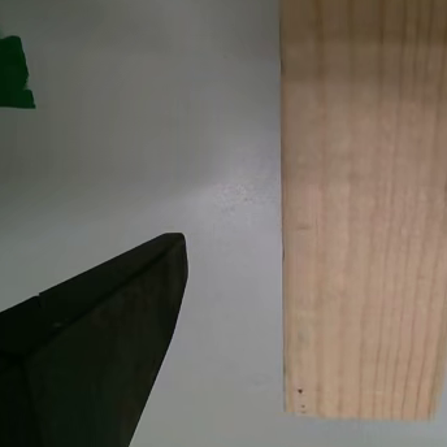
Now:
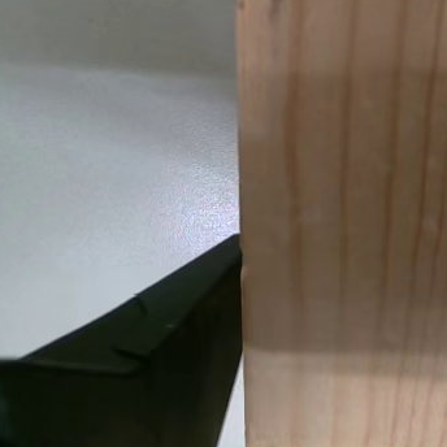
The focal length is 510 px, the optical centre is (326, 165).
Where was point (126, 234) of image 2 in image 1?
[168, 133]
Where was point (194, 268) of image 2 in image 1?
on the gripper
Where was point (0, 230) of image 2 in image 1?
[62, 133]
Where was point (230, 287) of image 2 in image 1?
on the gripper
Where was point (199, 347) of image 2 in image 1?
on the gripper
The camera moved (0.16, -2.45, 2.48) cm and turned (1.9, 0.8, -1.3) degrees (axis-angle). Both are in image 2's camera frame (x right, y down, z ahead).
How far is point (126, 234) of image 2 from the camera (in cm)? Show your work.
In image 1: (168, 133)
Lens distortion: small
With the camera's turn undone = (168, 133) rotated by (-1.9, -0.8, 1.3) degrees = (161, 146)
Shift in y = 146 - 234 = -88 px
Pixels from centre = 146 - 165 = -19 px
Depth = (focal length * move down - pixels from centre * move ahead) / shift = (510 * (-2.45) - (-19) * 2.48) / (-88) = (-1249.5 - (-47.12)) / (-88) = -1202.38 / (-88) = 13.7 cm
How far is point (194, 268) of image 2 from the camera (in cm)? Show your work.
In image 1: it moves with the camera, so can't triangulate
Depth: about 8.7 cm
